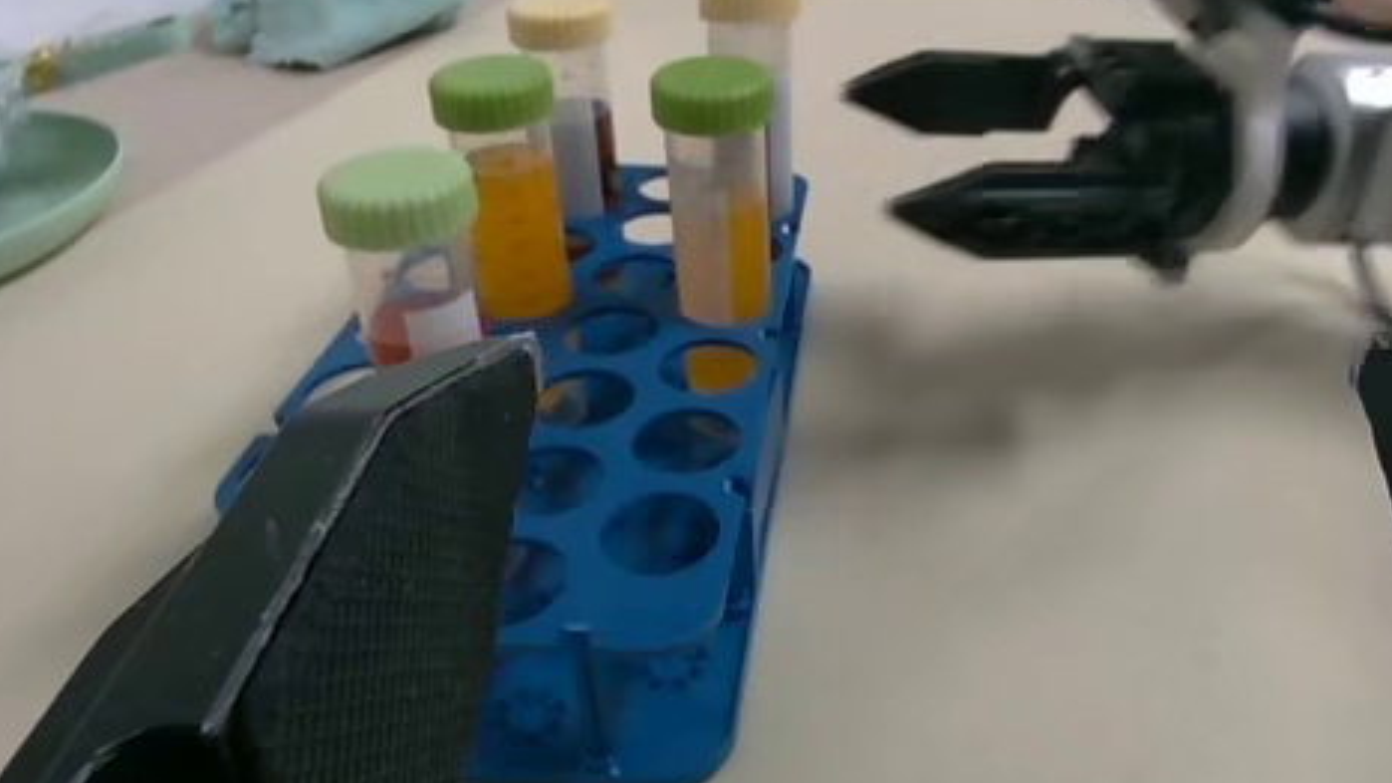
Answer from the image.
Query: Is a finger opening of 0.015 meters too small for the light green cap located at [392, 201]? Yes or no?
Result: Yes
Query: vertically in the picture, does the bright blue plastic rack located at [643, 515] go down or up to reach the light green cap located at [392, 201]?
Result: Up
Query: In comparison with the bright blue plastic rack located at [643, 515], is the light green cap located at [392, 201] positioned left or right in the photo?
Result: Left
